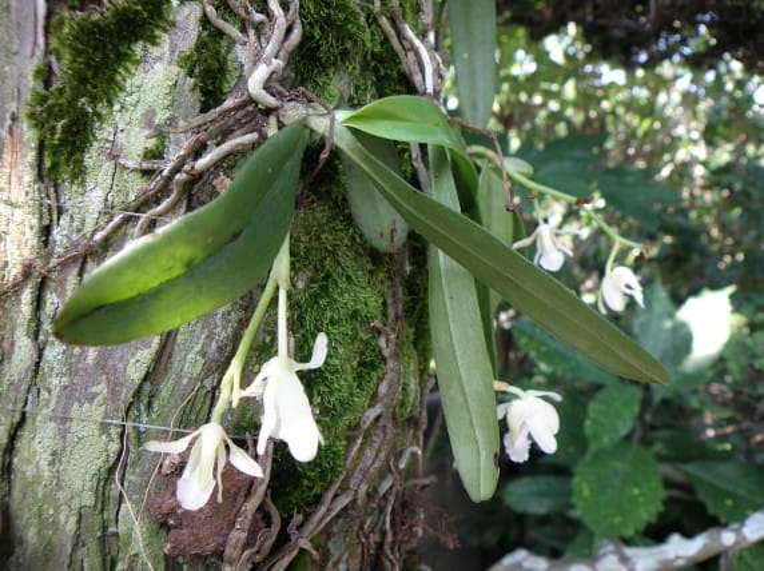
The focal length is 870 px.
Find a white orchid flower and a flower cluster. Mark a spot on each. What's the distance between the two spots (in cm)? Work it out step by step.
White orchid flower: at (287, 395), depth ≈ 22.6 cm
Flower cluster: at (274, 399), depth ≈ 22.5 cm
Offset in the image plane ≈ 0.4 cm
Depth offset = 22.6 - 22.5 = 0.1 cm
Straight-line distance = sqrt(offset in the image plane^2 + depth offset^2) = sqrt(0.4^2 + 0.1^2) = 0.4 cm
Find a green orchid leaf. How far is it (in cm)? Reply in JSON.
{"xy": [461, 355], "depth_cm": 26.2}
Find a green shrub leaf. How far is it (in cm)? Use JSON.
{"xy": [619, 490], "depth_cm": 51.5}
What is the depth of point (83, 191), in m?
0.250
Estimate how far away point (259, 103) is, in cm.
25.5
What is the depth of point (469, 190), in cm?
29.2
